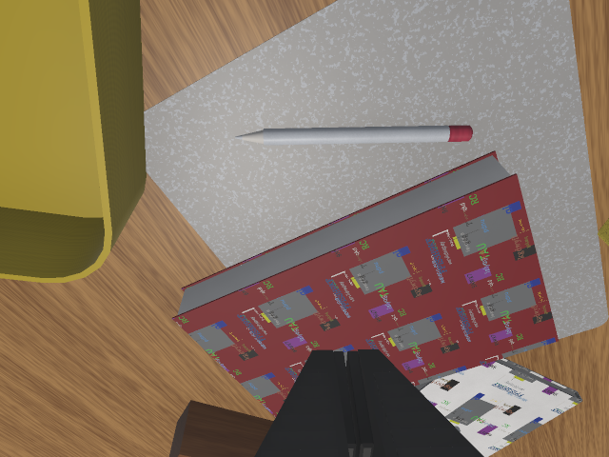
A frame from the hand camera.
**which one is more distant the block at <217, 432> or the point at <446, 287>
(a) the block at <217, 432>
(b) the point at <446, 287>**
a

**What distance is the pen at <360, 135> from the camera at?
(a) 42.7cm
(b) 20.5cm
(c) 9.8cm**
b

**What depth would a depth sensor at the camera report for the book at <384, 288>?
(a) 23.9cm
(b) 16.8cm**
a

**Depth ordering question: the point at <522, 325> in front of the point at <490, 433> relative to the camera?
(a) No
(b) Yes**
b

